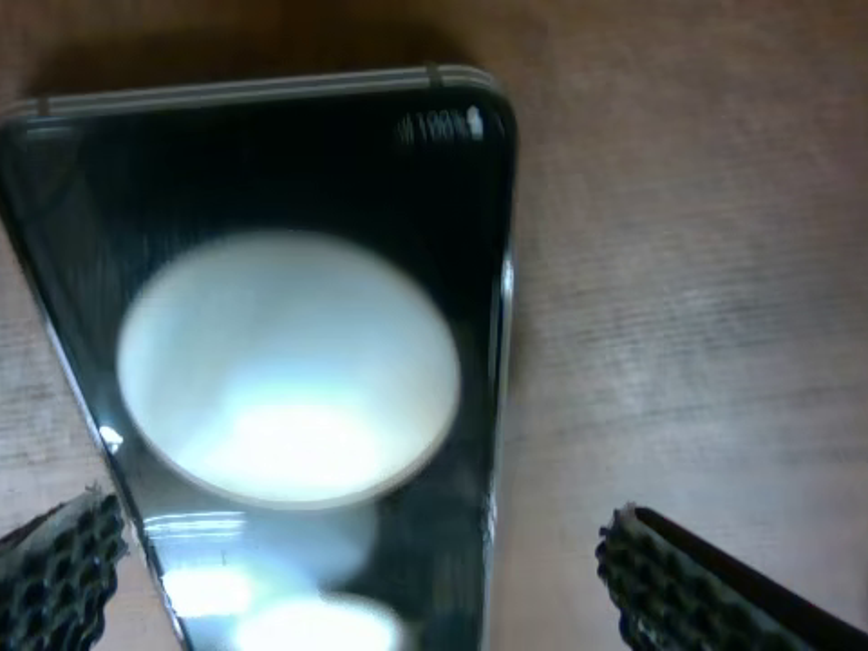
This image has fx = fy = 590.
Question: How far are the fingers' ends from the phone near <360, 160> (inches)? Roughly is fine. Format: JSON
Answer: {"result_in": 2}

